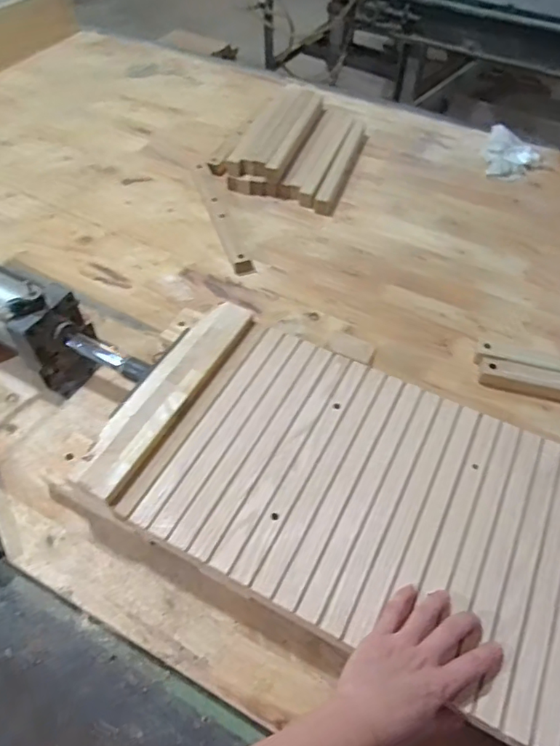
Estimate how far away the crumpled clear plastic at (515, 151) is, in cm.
112.4
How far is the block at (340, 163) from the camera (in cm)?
110.2
